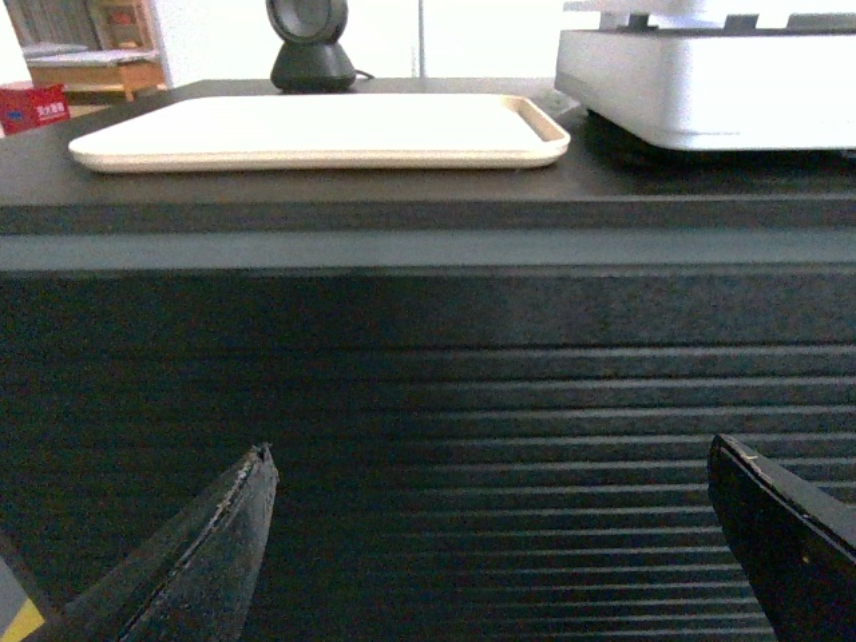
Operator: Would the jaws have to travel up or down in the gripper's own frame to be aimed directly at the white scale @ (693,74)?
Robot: up
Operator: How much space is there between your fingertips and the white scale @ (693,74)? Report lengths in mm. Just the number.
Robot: 256
